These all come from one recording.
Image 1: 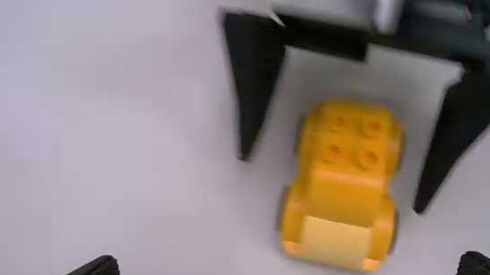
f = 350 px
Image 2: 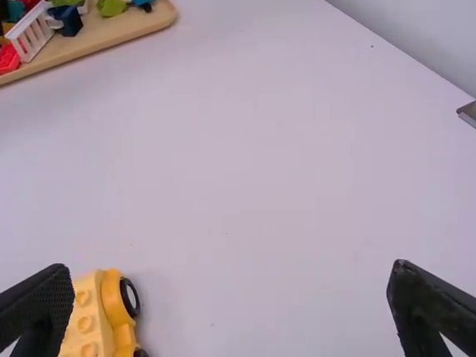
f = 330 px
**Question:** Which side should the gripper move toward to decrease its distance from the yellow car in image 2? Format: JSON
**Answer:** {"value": "left"}

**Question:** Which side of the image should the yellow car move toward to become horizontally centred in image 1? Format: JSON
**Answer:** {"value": "left"}

